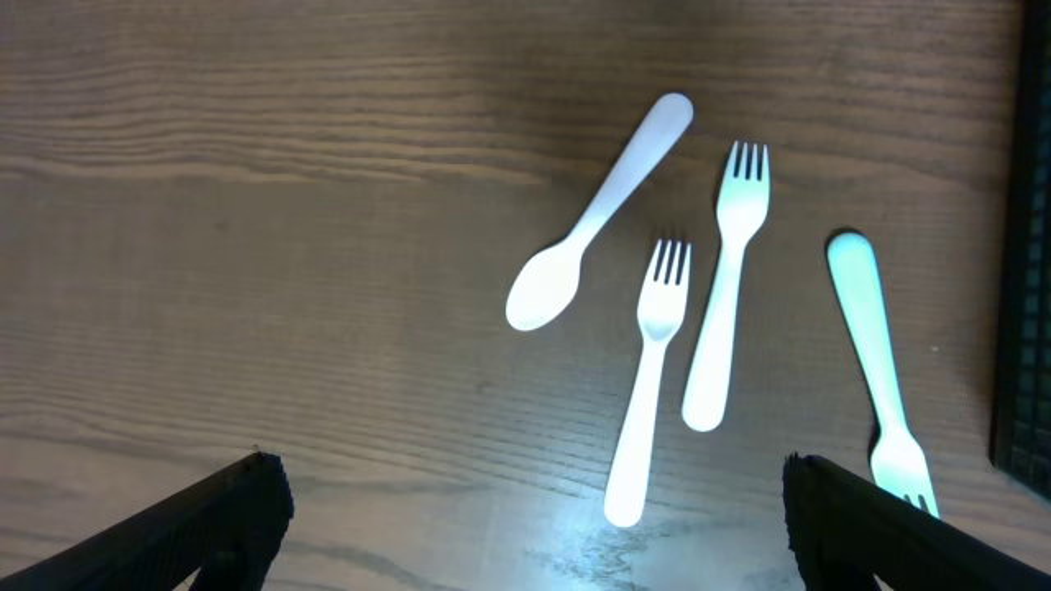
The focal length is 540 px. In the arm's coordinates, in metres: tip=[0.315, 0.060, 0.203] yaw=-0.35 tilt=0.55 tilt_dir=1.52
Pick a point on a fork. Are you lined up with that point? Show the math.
Fork: at (665, 286)
Where the gripper would land: (592, 379)
Gap right in the picture ~ 0.041 m
Gap up in the picture ~ 0.053 m
Picture right, in the arm's axes = (cos(yaw), sin(yaw)) = (cos(-0.35), sin(-0.35)) = (0.939, -0.343)
Picture up, in the arm's axes = (-sin(yaw), cos(yaw)) = (0.343, 0.939)
Move = gap right * picture right + gap up * picture up = 0.041 * (0.939, -0.343) + 0.053 * (0.343, 0.939) = (0.057, 0.036) m
New position = tip + move = (0.315, 0.060) + (0.057, 0.036) = (0.372, 0.096) m
Length of the move = sqrt(0.057**2 + 0.036**2) = 0.067 m
Lined up (within 0.02 m)? 0.067 >= 0.02, so no
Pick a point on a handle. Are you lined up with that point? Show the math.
Handle: at (629, 470)
Where the gripper would land: (592, 379)
Gap right in the picture ~ 0.021 m
Gap up in the picture ~ -0.050 m
Picture right, in the arm's axes = (cos(yaw), sin(yaw)) = (cos(-0.35), sin(-0.35)) = (0.939, -0.343)
Picture up, in the arm's axes = (-sin(yaw), cos(yaw)) = (0.343, 0.939)
Move = gap right * picture right + gap up * picture up = 0.021 * (0.939, -0.343) + (-0.050) * (0.343, 0.939) = (0.003, -0.054) m
New position = tip + move = (0.315, 0.060) + (0.003, -0.054) = (0.318, 0.006) m
Length of the move = sqrt(0.003**2 + (-0.054)**2) = 0.054 m
Lined up (within 0.02 m)? 0.054 >= 0.02, so no
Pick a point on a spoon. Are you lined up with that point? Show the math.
Spoon: at (549, 276)
Where the gripper would land: (592, 379)
Gap right in the picture ~ -0.024 m
Gap up in the picture ~ 0.059 m
Picture right, in the arm's axes = (cos(yaw), sin(yaw)) = (cos(-0.35), sin(-0.35)) = (0.939, -0.343)
Picture up, in the arm's axes = (-sin(yaw), cos(yaw)) = (0.343, 0.939)
Move = gap right * picture right + gap up * picture up = -0.024 * (0.939, -0.343) + 0.059 * (0.343, 0.939) = (-0.002, 0.064) m
New position = tip + move = (0.315, 0.060) + (-0.002, 0.064) = (0.313, 0.124) m
Length of the move = sqrt((-0.002)**2 + 0.064**2) = 0.064 m
Lined up (within 0.02 m)? 0.064 >= 0.02, so no
